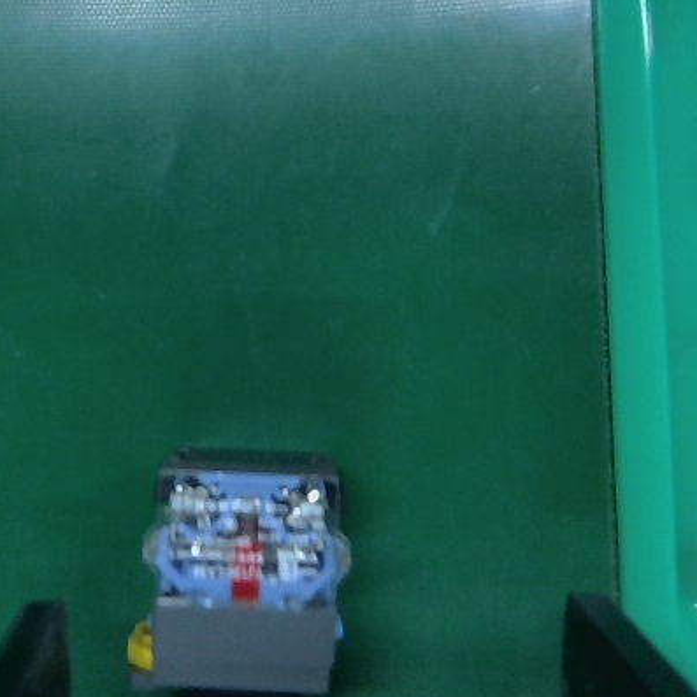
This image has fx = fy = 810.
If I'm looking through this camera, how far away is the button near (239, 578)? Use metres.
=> Approximately 0.141 m
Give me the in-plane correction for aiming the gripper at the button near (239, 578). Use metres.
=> Left by 0.014 m / up by 0.016 m
